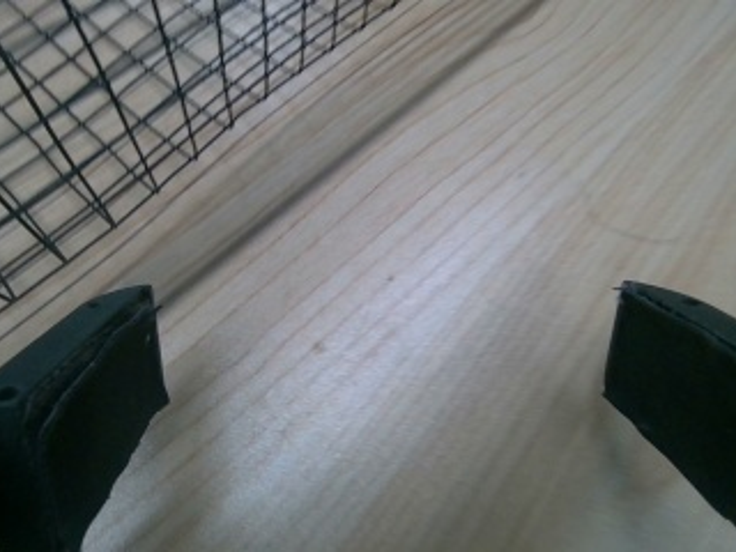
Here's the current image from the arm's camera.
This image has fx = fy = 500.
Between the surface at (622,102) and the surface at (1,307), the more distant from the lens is the surface at (622,102).
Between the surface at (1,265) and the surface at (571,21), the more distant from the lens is the surface at (571,21).
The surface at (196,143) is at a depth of 132 mm.
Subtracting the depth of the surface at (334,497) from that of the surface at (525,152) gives 42 mm.
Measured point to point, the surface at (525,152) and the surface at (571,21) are 59 mm apart.
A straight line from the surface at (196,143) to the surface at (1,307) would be 62 mm long.
